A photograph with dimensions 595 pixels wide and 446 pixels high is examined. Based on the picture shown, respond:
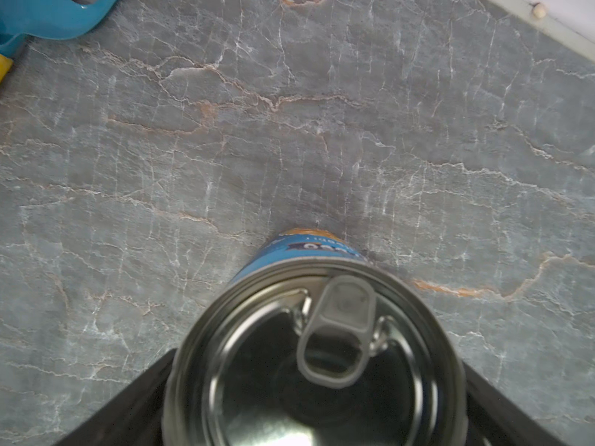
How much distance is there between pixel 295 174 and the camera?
0.583ft

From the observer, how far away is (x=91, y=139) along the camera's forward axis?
17.5 centimetres

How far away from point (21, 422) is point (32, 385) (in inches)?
1.05

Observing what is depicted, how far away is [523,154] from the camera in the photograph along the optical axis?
0.586 feet

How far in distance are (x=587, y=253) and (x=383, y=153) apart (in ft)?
0.566

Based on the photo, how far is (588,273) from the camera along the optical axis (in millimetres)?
184

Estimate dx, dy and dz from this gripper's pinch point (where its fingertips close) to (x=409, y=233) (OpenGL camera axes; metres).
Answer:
(0.079, 0.042, -0.085)

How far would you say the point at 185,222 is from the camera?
17.9 cm

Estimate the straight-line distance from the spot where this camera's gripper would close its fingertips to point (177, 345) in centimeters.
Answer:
12.9

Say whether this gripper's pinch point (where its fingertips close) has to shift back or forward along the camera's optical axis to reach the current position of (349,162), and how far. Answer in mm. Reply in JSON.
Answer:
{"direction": "forward", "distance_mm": 82}

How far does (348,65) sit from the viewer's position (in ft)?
0.571

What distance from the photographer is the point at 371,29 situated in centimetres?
17.3

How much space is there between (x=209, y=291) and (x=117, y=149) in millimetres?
111

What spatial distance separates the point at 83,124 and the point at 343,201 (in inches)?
7.31

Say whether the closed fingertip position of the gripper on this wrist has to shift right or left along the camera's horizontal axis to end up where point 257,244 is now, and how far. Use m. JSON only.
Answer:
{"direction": "left", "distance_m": 0.031}

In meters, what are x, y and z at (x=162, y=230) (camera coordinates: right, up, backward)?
(-0.094, -0.005, -0.179)

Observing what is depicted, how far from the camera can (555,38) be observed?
0.174m

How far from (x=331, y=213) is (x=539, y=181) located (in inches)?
6.18

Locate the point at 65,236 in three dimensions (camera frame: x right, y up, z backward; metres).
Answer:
(-0.160, -0.009, -0.178)

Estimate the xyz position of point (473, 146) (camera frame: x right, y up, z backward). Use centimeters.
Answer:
(12.8, 5.2, -17.8)

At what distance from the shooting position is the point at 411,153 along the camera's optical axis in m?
0.178

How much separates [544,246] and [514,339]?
70mm
